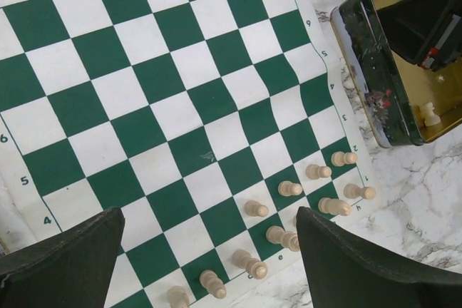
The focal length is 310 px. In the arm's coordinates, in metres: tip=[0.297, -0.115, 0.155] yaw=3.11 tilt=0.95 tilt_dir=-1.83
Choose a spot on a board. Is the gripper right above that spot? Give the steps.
Board: at (152, 106)
Going straight down, the gripper lands at: (167, 202)
Offset right in the picture: about -0.014 m
Offset up in the picture: about 0.086 m
Picture right, in the arm's axes = (cos(yaw), sin(yaw)) = (cos(3.11), sin(3.11)) = (-1.000, 0.032)
Picture up, in the arm's axes = (-sin(yaw), cos(yaw)) = (-0.032, -1.000)
Move = offset right * picture right + offset up * picture up = -0.014 * (-1.000, 0.032) + 0.086 * (-0.032, -1.000) = (0.011, -0.086) m
Target = tip + move = (0.297, -0.115) + (0.011, -0.086) = (0.308, -0.201) m
Distance to move = sqrt(0.011^2 + (-0.086)^2) = 0.087 m
Lined up (within 0.02 m)? 0.087 >= 0.02, so no
